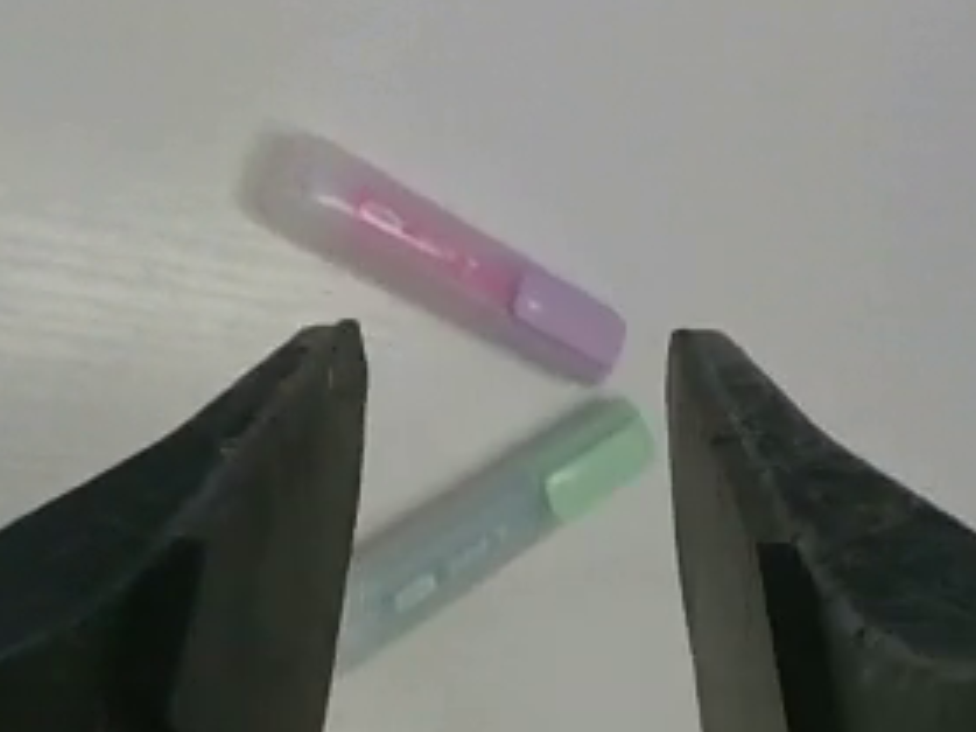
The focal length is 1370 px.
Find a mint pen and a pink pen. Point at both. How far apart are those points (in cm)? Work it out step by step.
Mint pen: at (522, 495), depth ≈ 36.7 cm
Pink pen: at (435, 257), depth ≈ 35.3 cm
Difference in the image plane ≈ 6.8 cm
Depth difference = 36.7 − 35.3 = 1.4 cm
Distance = √(difference in the image plane² + depth difference²) = √(6.8² + 1.4²) = 6.9 cm
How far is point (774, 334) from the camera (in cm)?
45.7
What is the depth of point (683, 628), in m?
0.421
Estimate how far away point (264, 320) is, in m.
0.333
